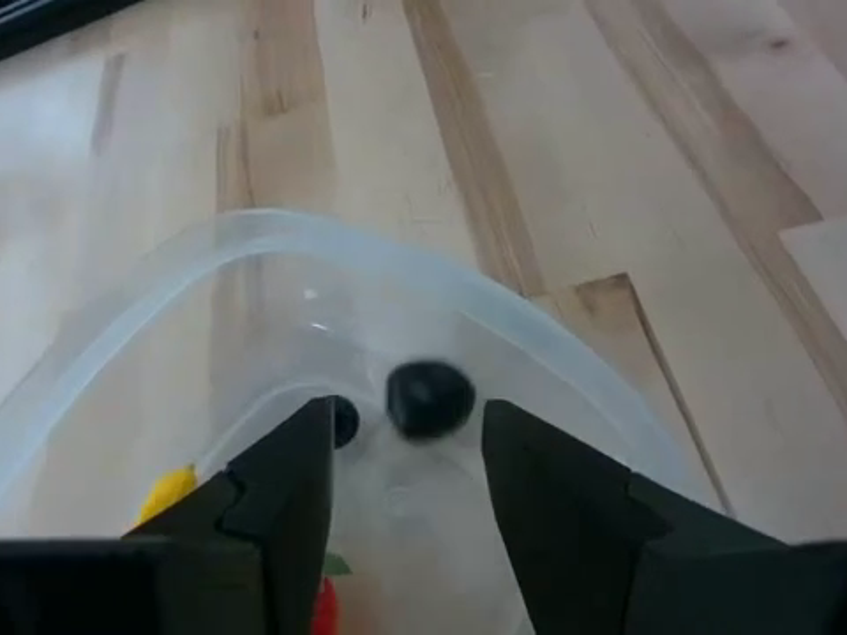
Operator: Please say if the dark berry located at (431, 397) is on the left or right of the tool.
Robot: right
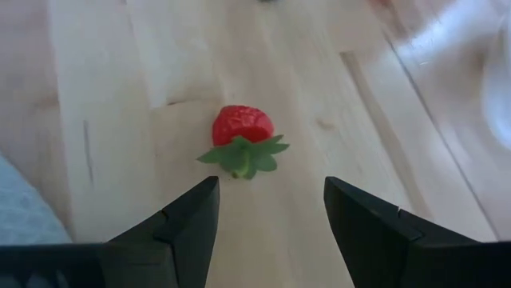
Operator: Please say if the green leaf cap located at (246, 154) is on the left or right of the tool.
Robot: left
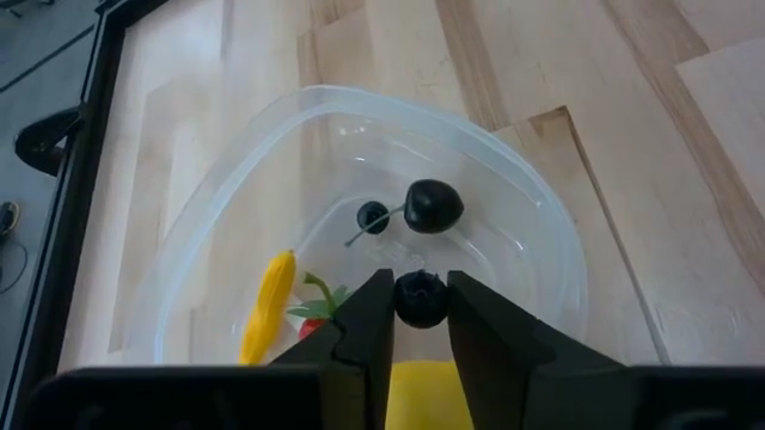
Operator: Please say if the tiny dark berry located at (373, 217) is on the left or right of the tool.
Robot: left
